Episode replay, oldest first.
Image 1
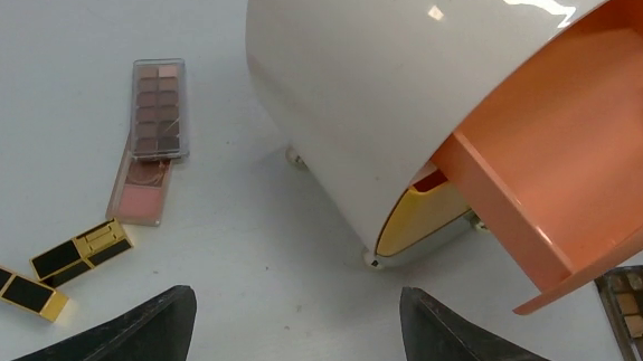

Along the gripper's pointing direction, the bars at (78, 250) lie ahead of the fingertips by 13.9 cm.
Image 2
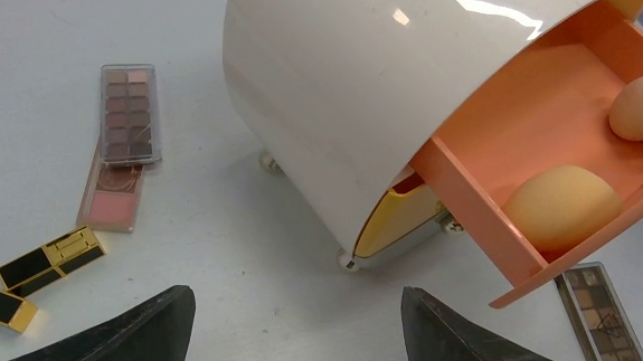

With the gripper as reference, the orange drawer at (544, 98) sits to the right.
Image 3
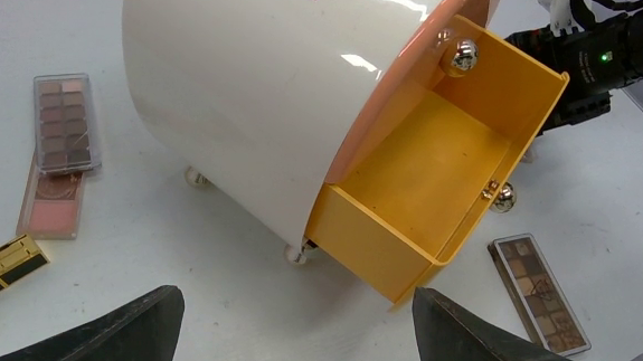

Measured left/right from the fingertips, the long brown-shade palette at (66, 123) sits 23.4 cm left.
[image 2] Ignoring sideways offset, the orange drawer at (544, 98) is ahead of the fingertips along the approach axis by 16.8 cm.
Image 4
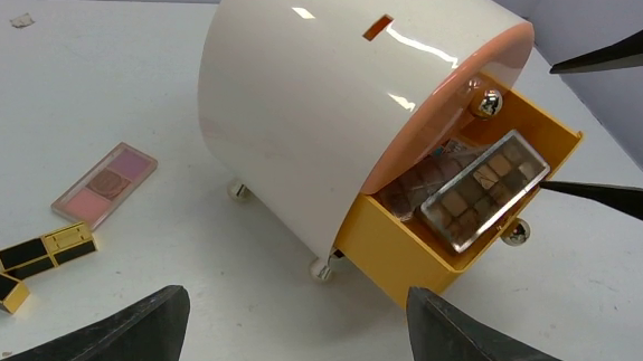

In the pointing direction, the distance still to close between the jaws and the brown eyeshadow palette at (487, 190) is 17.2 cm.
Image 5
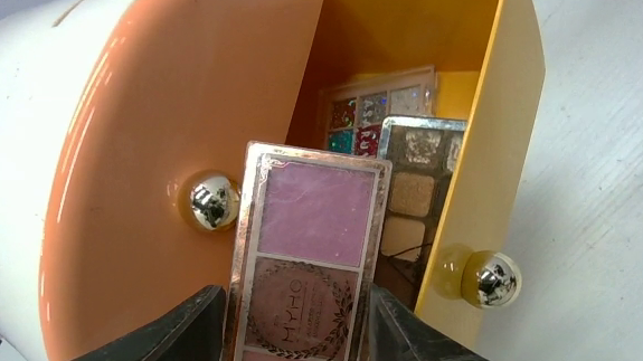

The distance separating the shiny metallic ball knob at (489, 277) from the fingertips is 7.1 cm.
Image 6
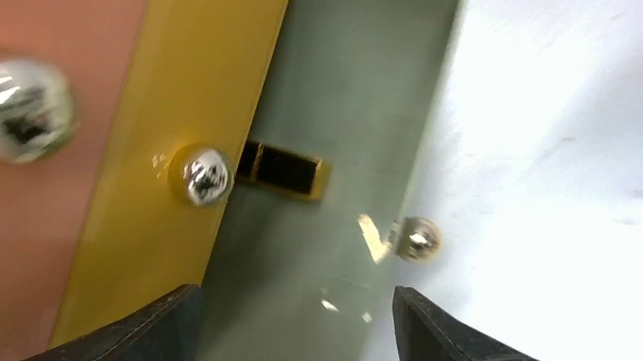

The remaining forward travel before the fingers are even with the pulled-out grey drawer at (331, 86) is 14.1 cm.
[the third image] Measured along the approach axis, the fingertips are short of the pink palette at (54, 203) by 19.4 cm.
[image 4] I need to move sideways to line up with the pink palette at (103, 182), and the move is 20.8 cm left.
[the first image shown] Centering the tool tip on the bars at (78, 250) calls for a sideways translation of 18.5 cm left.
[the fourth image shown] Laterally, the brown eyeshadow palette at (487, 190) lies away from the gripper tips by 14.2 cm right.
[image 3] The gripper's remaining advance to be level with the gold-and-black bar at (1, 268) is 12.1 cm.
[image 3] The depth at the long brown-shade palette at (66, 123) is 42.1 cm.
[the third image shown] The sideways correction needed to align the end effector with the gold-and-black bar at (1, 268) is 24.1 cm left.
